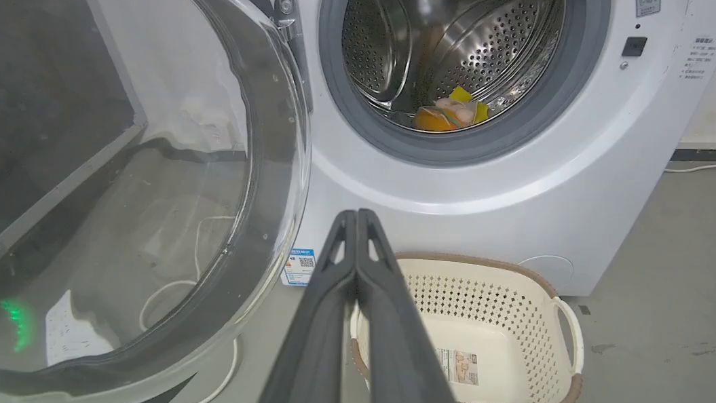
The depth at the surface at (431, 63) is 78.2 cm.
In camera coordinates, the surface at (611, 185) has a depth of 47.4 cm.
From the viewpoint of this photo, the surface at (538, 104) is 45.1 cm away.
